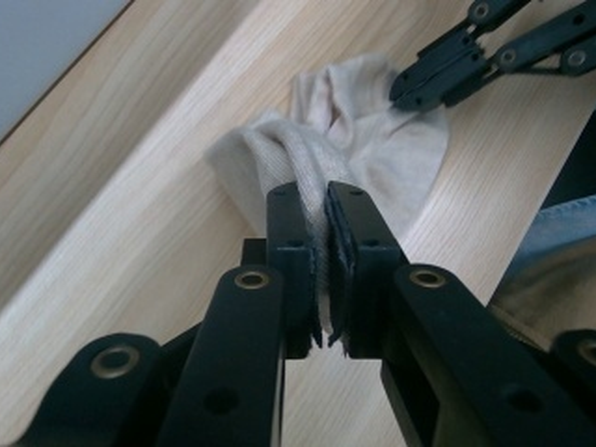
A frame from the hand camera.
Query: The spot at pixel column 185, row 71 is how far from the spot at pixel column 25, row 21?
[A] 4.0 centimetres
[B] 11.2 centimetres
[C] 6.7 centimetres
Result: [C] 6.7 centimetres
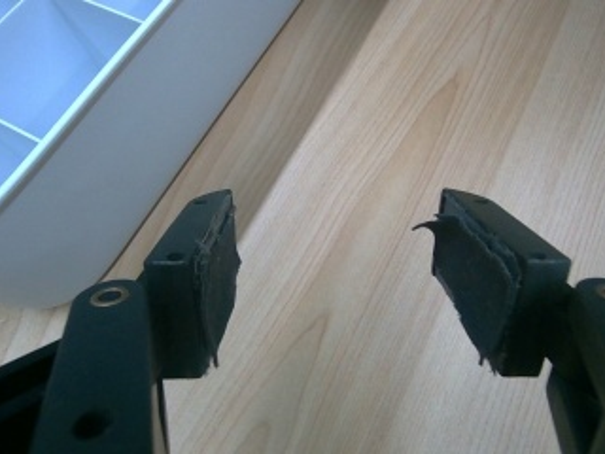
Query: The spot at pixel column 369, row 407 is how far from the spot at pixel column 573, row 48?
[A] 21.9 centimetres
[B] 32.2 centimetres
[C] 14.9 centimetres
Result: [A] 21.9 centimetres
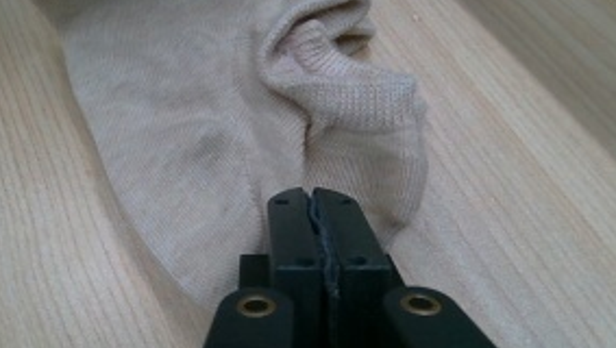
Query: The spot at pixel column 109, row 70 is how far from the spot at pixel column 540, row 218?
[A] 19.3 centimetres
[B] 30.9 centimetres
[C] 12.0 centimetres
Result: [C] 12.0 centimetres
